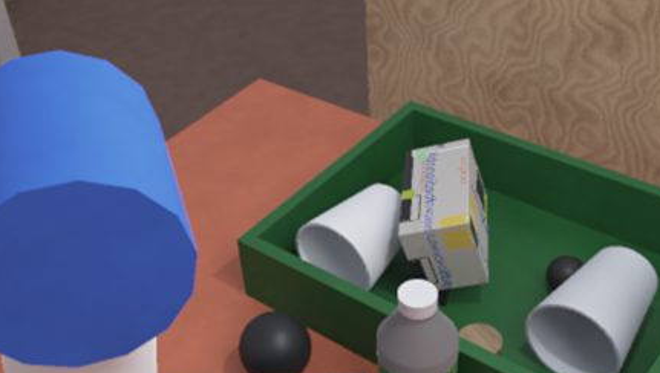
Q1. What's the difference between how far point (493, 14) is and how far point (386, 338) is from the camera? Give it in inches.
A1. Approx. 23.7 inches

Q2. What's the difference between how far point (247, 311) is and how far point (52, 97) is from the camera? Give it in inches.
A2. Approx. 21.4 inches

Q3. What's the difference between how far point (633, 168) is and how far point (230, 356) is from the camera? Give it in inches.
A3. Approx. 17.3 inches

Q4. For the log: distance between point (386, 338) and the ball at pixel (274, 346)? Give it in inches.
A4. Approx. 4.9 inches

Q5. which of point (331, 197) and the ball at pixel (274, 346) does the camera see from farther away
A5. Point (331, 197)

